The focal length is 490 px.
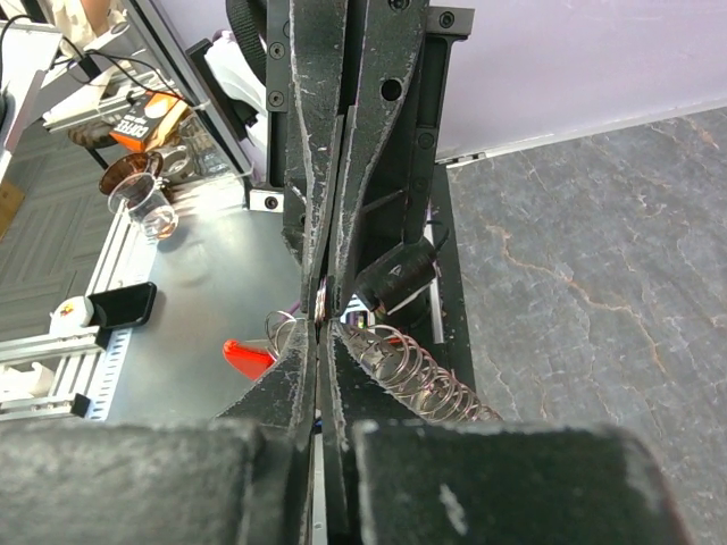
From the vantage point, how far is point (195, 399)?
0.629 meters

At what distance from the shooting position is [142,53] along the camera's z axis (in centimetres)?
63.1

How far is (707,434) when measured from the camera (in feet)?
1.533

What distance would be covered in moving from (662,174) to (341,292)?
636mm

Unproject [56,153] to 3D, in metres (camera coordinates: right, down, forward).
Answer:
(-1.842, -0.713, 2.781)

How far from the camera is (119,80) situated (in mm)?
1190

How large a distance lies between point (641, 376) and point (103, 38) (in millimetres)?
738

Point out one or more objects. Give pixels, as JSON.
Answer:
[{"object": "red strap", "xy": [249, 357]}, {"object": "silvery coil", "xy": [414, 379]}]

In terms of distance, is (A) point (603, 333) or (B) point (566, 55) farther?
(B) point (566, 55)

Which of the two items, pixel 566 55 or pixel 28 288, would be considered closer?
pixel 566 55

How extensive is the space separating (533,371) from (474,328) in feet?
0.267

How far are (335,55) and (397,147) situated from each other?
42 millimetres

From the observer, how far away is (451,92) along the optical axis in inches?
28.36

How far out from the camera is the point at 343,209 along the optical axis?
0.486ft

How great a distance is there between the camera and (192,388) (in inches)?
25.18

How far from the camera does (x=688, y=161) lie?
0.636 metres

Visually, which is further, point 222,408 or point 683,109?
point 683,109

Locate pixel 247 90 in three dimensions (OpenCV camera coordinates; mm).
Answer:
(-112, -174, 460)
